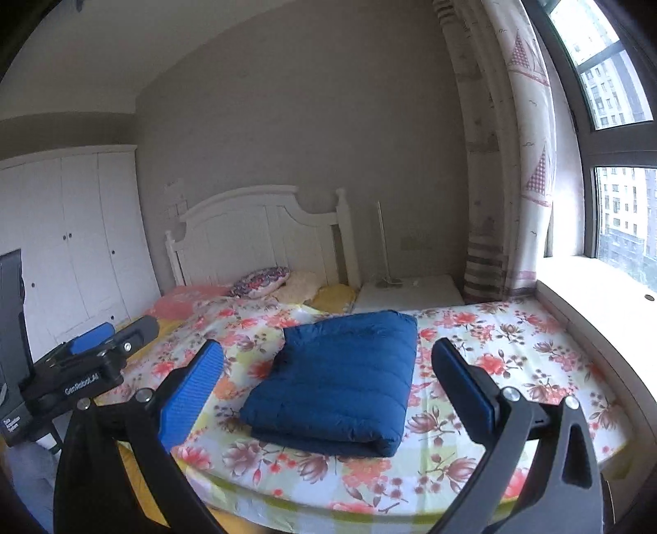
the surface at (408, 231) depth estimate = 1.36 m
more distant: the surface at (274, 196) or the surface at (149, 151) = The surface at (149, 151)
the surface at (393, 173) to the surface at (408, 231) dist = 0.33 m
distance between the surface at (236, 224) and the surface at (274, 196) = 0.35 m
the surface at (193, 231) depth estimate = 1.75 m
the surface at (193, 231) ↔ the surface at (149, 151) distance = 1.02 m
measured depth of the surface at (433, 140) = 1.15 m
